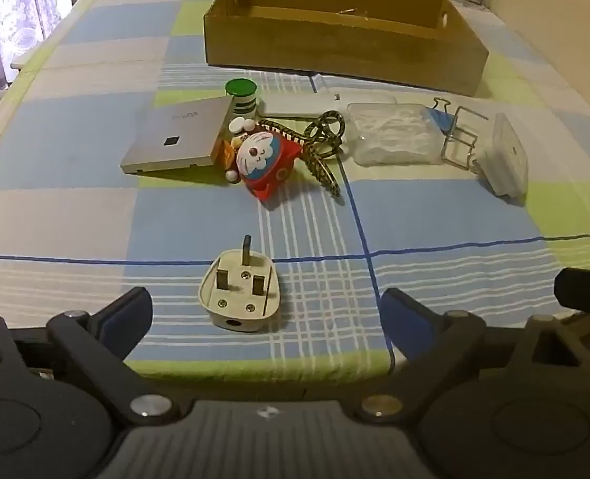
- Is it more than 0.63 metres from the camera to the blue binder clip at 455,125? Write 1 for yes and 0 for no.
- 0
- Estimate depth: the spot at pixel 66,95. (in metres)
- 0.372 metres.
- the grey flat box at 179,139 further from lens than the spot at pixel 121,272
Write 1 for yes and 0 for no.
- 1
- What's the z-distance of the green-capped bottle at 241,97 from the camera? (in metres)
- 0.346 metres.
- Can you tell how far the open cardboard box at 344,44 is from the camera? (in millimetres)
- 394 millimetres.
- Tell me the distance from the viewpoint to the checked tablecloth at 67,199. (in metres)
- 0.285 metres.
